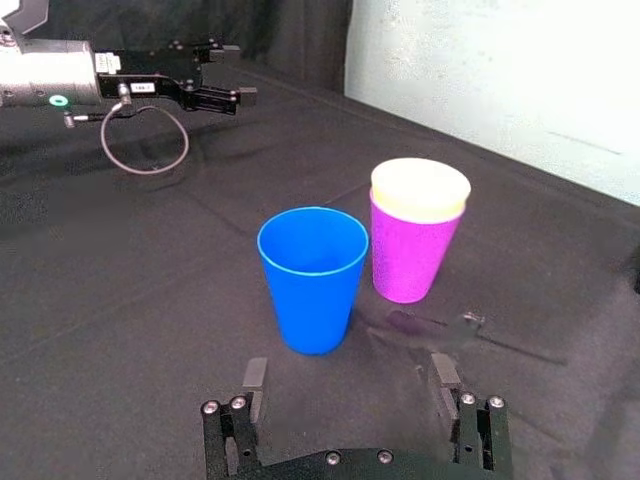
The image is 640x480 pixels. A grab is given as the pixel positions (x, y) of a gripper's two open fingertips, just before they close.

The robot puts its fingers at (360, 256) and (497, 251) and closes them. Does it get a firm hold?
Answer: No

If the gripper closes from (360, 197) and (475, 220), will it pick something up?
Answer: Yes

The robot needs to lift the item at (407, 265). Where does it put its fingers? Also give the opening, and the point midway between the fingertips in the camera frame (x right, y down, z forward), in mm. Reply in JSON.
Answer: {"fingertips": [[353, 207], [475, 229]], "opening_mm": 85, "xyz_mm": [62, -20, 274]}

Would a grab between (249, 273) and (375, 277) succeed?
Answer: Yes

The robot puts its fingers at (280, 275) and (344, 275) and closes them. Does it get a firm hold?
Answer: No

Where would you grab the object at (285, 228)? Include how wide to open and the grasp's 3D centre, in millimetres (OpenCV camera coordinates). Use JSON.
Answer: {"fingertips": [[243, 275], [381, 276]], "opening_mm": 85, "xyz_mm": [-7, 18, 244]}

